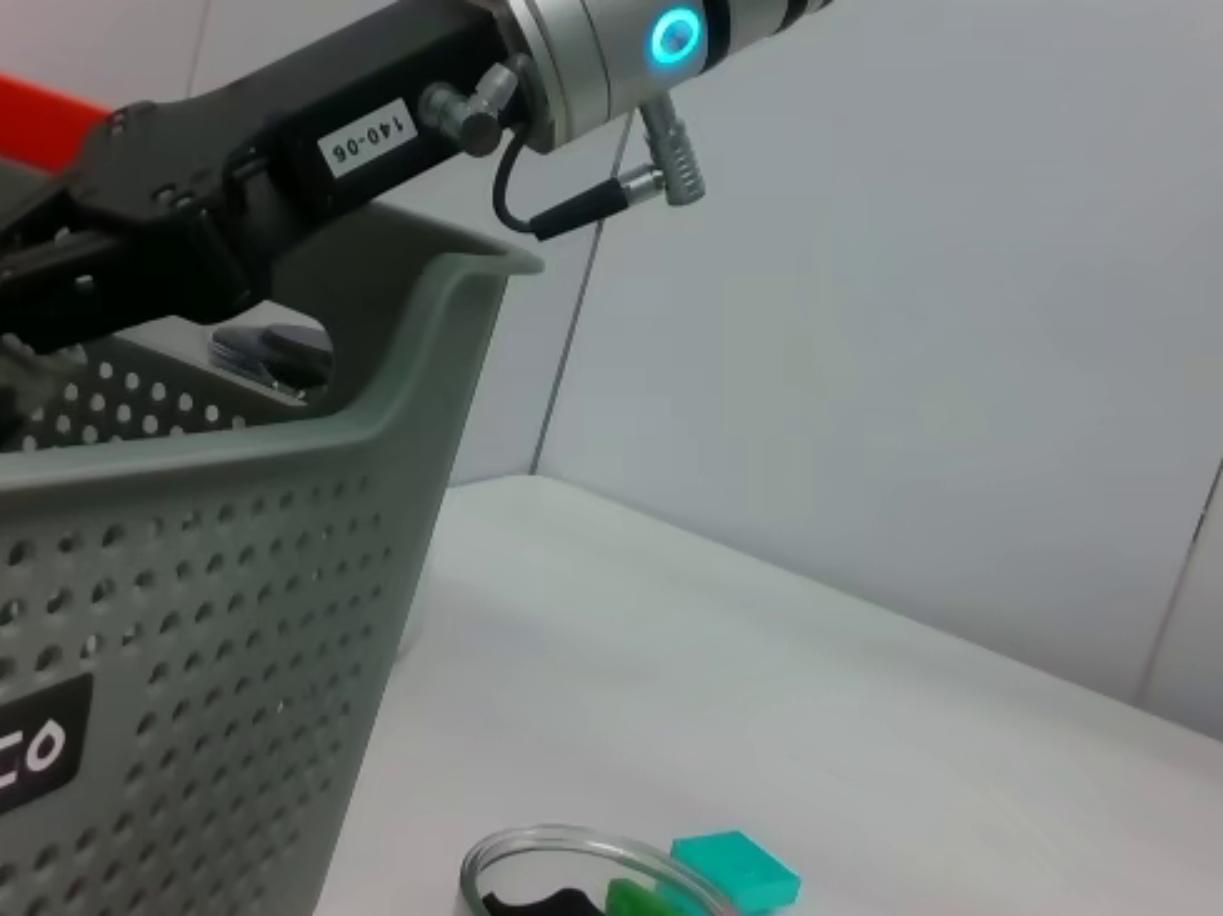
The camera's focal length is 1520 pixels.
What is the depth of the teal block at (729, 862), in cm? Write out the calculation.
Real size ~ 3.6 cm
Edges: (697, 838), (787, 906)
Size in pixels = sqrt((787 - 697)**2 + (906 - 838)**2) = 113 px
Distance from the camera = focal length * real size / size in pixels = 1520 * 3.6 / 113 = 48.4 cm
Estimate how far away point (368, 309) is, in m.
0.424
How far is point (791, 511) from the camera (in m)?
0.940
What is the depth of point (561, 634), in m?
0.707
